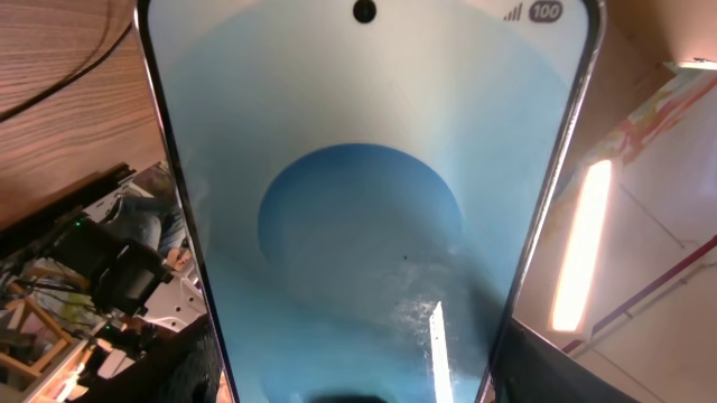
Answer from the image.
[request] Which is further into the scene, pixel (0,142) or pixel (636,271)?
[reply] pixel (636,271)
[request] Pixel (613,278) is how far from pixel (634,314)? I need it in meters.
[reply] around 0.22 metres
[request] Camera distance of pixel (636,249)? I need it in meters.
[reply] around 2.09 metres
